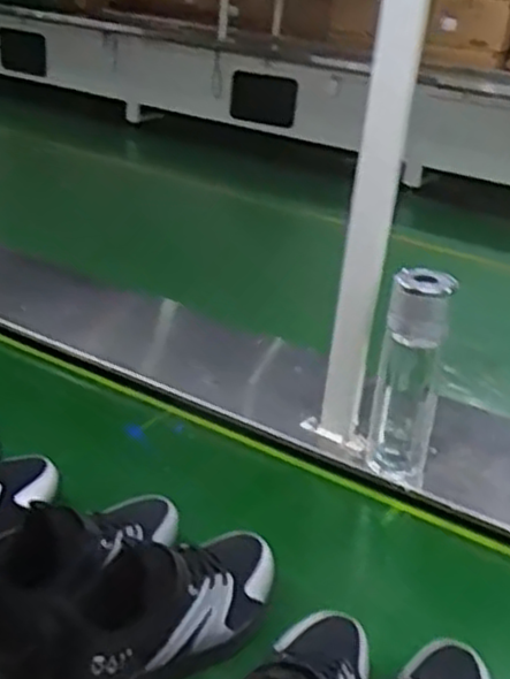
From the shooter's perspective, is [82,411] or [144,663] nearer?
[144,663]

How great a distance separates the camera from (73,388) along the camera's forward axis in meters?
1.129

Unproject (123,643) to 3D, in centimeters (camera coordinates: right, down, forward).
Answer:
(-10.2, 23.7, 63.7)

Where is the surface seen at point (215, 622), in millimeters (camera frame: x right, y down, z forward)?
(-34, 246, 711)

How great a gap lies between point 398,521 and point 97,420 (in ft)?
1.370

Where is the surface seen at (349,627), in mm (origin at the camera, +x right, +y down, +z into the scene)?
(82, 251, 710)

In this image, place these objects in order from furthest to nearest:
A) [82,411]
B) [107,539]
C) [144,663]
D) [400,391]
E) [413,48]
[82,411], [400,391], [413,48], [107,539], [144,663]

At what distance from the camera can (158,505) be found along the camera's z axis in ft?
2.713

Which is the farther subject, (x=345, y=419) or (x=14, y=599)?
(x=345, y=419)

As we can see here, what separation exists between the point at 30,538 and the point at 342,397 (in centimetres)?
46.6

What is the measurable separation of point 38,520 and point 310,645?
255mm

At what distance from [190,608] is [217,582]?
3.9 cm

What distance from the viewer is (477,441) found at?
42.67 inches

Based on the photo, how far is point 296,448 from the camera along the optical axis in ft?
3.424

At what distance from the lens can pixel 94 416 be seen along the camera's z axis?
1101mm

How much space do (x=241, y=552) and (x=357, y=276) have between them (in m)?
0.360

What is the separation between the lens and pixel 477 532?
938 millimetres

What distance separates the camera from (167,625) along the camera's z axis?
670 mm

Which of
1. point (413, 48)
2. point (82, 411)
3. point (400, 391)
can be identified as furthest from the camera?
point (82, 411)

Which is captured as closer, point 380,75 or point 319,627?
point 319,627

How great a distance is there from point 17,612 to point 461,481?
24.76 inches

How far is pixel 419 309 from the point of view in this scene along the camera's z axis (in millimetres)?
908

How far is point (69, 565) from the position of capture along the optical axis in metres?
0.684
